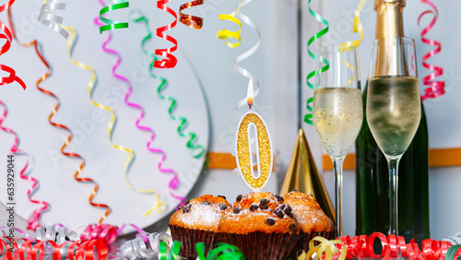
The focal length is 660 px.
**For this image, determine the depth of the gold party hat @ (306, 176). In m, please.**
0.803

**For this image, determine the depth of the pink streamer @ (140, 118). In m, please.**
0.900

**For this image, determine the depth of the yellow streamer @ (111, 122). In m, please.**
0.891

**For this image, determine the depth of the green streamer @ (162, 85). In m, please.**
0.913

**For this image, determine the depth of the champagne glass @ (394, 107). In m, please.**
0.672

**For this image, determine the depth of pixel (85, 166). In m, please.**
0.881

